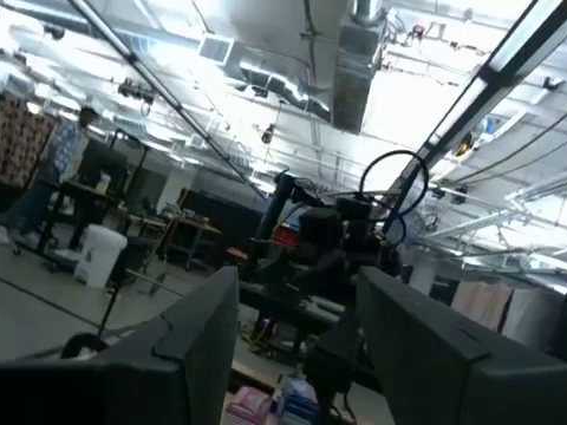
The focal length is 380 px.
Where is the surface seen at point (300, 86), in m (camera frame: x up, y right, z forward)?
(1.382, 0.182, 4.232)

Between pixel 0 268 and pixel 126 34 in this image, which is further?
pixel 126 34

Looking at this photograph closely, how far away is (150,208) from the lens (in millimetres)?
5168

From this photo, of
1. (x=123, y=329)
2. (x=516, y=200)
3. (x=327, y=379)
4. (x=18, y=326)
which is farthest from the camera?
(x=516, y=200)

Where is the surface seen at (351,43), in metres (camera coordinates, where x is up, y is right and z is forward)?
(1.356, 0.539, 3.093)

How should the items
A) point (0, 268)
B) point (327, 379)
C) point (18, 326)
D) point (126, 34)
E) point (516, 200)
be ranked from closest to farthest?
point (327, 379) → point (18, 326) → point (0, 268) → point (126, 34) → point (516, 200)

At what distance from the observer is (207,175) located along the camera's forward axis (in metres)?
5.480

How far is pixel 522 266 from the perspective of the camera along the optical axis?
518.8cm

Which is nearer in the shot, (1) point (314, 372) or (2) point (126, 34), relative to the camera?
(1) point (314, 372)

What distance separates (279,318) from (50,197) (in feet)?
13.859

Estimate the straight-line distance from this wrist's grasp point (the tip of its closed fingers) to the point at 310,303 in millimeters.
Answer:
1147

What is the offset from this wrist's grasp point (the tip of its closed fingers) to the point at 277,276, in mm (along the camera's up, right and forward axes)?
(-66, -14, 405)

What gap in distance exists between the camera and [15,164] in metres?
5.161

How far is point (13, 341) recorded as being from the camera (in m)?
2.270

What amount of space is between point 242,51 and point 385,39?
1574mm

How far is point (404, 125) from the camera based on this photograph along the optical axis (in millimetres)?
4413

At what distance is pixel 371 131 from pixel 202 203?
97.46 inches

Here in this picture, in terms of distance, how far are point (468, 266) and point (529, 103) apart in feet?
8.592

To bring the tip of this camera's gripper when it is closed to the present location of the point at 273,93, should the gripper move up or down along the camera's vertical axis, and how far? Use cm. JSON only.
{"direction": "up", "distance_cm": 134.7}

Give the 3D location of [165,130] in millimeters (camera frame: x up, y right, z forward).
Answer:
(1166, -1676, 5368)

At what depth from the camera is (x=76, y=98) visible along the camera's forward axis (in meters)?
5.213

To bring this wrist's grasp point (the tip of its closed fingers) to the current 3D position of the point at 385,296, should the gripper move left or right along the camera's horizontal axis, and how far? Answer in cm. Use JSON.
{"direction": "right", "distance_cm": 1.8}

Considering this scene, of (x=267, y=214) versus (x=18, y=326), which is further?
(x=18, y=326)

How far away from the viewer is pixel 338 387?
0.686m

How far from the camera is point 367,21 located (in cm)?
288.8

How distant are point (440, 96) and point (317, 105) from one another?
1.296 m

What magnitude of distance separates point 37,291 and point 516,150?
192.54 inches
